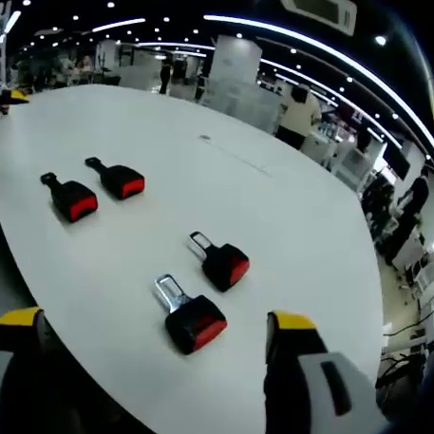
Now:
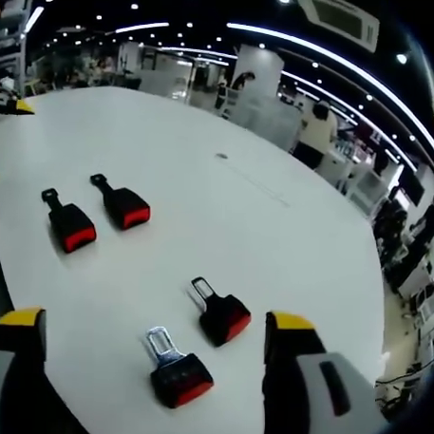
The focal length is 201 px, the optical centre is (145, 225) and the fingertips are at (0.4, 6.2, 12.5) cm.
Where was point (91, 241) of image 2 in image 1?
[93, 211]
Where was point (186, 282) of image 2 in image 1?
[184, 237]
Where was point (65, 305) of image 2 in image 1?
[72, 267]
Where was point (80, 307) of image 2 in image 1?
[87, 267]
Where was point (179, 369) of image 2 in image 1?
[192, 311]
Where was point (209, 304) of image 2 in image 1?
[208, 254]
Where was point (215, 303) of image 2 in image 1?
[213, 253]
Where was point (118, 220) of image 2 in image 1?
[115, 192]
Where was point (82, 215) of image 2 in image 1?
[82, 187]
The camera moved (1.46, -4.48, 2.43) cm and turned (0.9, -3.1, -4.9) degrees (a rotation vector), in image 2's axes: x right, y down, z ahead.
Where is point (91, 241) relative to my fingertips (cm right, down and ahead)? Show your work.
Same point in image 1: (93, 211)
Lens distortion: small
With the camera's turn undone = (93, 211) rotated by (-0.9, 3.1, 4.9) degrees = (106, 210)
Shift in y = 210 − 241 = -31 px
Pixels from centre = 210 − 225 = -15 px
Depth = (focal length × move down − pixels from centre × move ahead) / shift = (201 × (-4.48) − (-15) × 2.43) / (-31) = (-900.48 − (-36.45)) / (-31) = -864.03 / (-31) = 27.9 cm
Right of the camera ≈ -7.7 cm
Down from the camera ≈ 2.3 cm
From the fingertips = (right, down, depth) − fingertips = (-7.7, 2.3, 27.9) − (0.4, 6.2, 12.5) = (-8.1, -3.9, 15.4) cm
Between the fingers? no
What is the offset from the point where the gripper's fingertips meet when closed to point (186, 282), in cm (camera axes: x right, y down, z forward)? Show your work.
Same point in image 1: (184, 237)
Lens distortion: small
With the camera's turn undone = (184, 237) rotated by (-0.9, 3.1, 4.9) degrees = (194, 244)
Shift in y = 244 − 282 = -38 px
Pixels from centre = 244 − 225 = 19 px
Depth = (focal length × move down − pixels from centre × move ahead) / shift = (201 × (-4.48) − 19 × 2.43) / (-38) = (-900.48 − 46.17) / (-38) = -946.65 / (-38) = 24.9 cm
Right of the camera ≈ 5.3 cm
Down from the camera ≈ 7.3 cm
From the fingertips = (right, down, depth) − fingertips = (5.3, 7.3, 24.9) − (0.4, 6.2, 12.5) = (4.9, 1.1, 12.4) cm
Between the fingers? no
